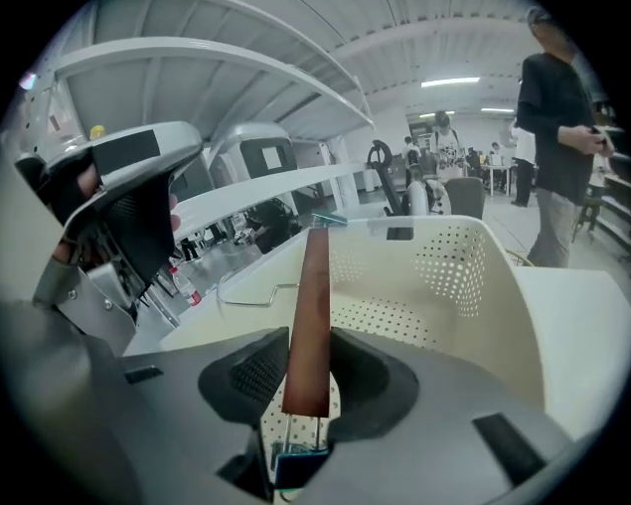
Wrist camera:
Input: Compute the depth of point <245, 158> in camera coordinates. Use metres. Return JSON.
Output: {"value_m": 0.415}
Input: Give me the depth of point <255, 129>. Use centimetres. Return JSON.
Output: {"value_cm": 41.8}
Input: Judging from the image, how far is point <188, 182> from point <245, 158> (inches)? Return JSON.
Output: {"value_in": 8.4}
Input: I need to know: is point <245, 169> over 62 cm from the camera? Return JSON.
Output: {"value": false}
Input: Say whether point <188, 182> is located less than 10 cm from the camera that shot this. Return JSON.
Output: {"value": false}
